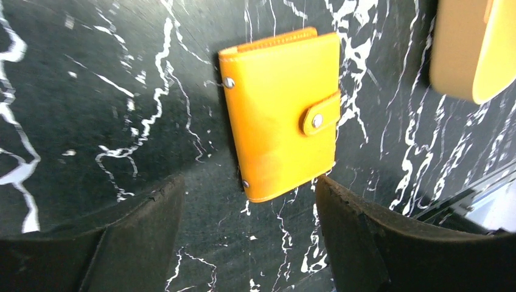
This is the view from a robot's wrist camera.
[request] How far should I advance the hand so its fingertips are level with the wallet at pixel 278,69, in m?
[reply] 0.048 metres.
